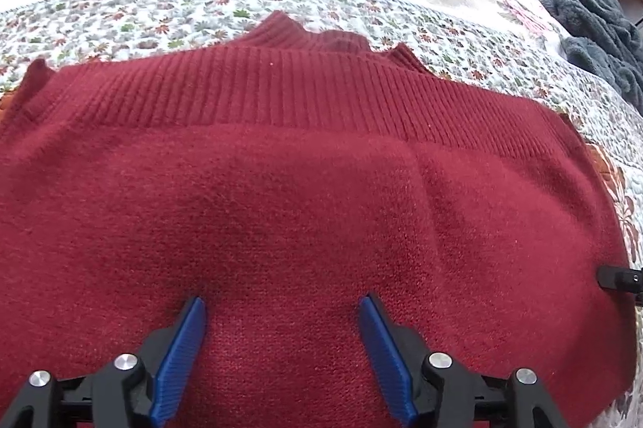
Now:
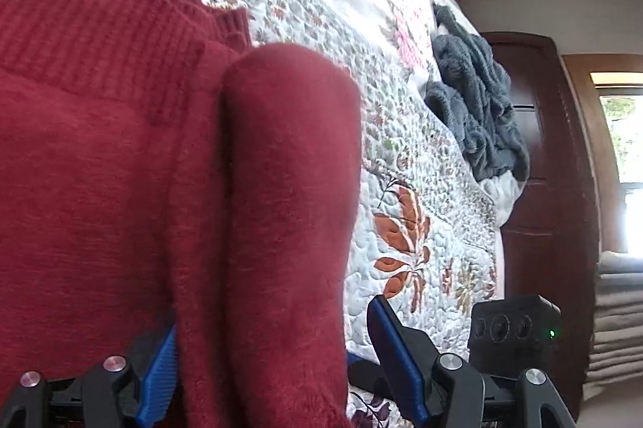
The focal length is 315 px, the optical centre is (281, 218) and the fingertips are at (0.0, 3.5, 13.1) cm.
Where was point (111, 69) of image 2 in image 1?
[353, 111]
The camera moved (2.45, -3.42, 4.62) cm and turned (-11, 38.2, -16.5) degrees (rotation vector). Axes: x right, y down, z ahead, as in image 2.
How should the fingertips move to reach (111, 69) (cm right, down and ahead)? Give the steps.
Same point in image 1: (353, 111)
Lens distortion: too large to triangulate
Depth ≈ 11.4 cm
Right of the camera ≈ -7.6 cm
Down from the camera ≈ -6.7 cm
From the fingertips = (right, down, depth) - fingertips = (-7.6, -6.7, 11.4) - (0.0, 3.5, 13.1) = (-7.6, -10.2, -1.7) cm
Between the fingers? no
